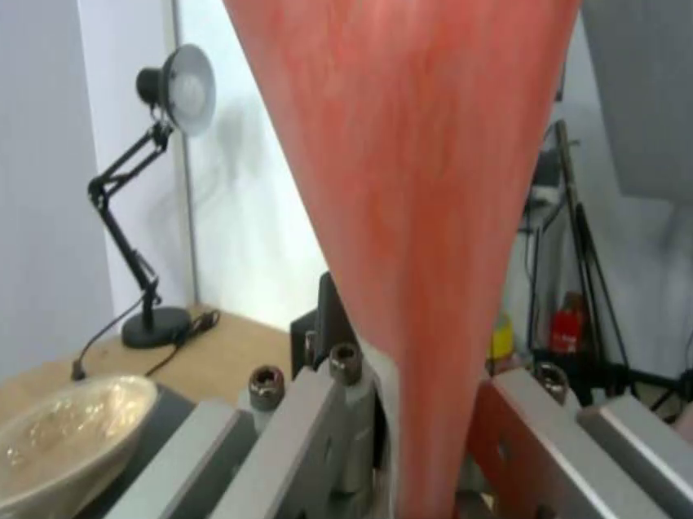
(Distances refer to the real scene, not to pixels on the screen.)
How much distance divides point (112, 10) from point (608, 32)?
1595 mm

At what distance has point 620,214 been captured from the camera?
231.7cm

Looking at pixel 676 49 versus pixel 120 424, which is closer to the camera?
pixel 120 424

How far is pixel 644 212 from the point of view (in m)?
2.25

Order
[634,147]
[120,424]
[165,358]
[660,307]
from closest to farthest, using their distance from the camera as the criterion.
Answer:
[120,424], [165,358], [634,147], [660,307]

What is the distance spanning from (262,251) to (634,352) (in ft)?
8.07

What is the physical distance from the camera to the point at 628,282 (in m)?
2.34

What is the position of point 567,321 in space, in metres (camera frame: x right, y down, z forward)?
(1.277, 0.269, 2.280)

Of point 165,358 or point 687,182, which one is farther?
point 687,182

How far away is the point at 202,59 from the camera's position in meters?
0.75

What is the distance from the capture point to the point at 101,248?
122.6 centimetres

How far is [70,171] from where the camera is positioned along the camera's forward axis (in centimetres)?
113.6

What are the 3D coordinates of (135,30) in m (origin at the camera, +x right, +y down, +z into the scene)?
(-0.541, -0.441, 1.004)

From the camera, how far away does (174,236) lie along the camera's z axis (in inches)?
41.05

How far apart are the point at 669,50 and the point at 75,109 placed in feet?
5.88

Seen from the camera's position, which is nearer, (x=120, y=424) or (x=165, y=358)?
(x=120, y=424)

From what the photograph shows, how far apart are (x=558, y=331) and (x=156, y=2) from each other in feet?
7.57

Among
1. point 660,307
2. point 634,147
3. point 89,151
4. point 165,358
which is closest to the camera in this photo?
point 165,358

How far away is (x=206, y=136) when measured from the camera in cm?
96.4

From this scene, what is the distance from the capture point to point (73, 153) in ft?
3.74

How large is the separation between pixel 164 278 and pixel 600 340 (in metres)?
2.34

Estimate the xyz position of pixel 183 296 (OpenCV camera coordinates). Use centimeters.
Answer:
(-44.4, 7.4, 106.5)

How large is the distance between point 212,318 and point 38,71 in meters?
0.72
